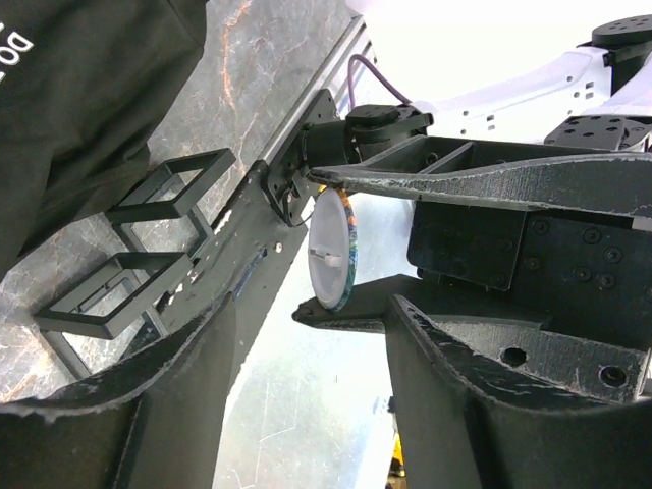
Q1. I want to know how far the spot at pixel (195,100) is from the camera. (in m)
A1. 0.378 m

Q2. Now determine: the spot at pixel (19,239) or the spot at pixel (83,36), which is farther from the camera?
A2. the spot at pixel (83,36)

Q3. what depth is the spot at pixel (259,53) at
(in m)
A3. 0.461 m

